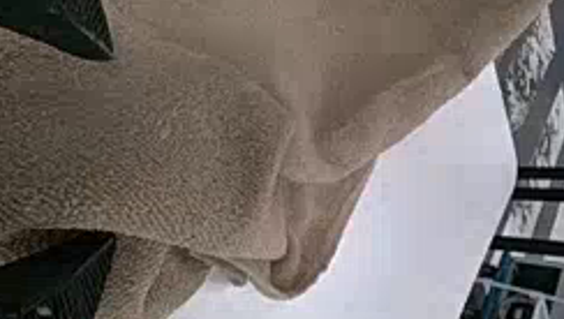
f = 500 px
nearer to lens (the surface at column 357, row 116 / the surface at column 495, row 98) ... The surface at column 357, row 116.
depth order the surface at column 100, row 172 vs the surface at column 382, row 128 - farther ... The surface at column 382, row 128.
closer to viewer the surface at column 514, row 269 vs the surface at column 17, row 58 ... The surface at column 17, row 58.
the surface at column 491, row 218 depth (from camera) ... 60.8 cm.
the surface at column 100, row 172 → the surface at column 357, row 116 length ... 16.7 cm.
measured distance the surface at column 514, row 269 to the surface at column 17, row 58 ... 286.5 cm.
